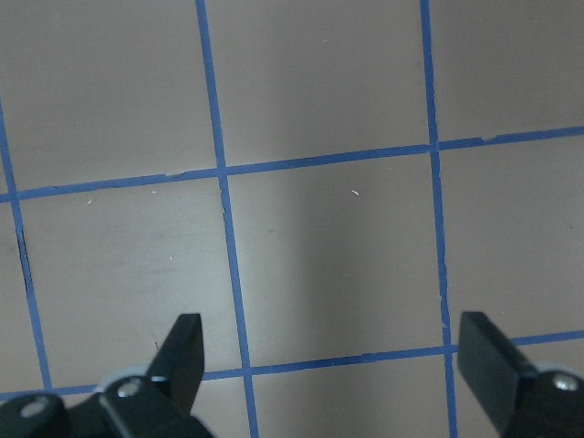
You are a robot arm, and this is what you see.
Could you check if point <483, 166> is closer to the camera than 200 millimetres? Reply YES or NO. NO
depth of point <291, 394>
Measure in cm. 51.4 centimetres
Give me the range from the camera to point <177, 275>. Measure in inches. 19.6 inches
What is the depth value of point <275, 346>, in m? 0.508 metres
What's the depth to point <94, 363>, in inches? 20.1 inches
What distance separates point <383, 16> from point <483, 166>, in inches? 7.9 inches
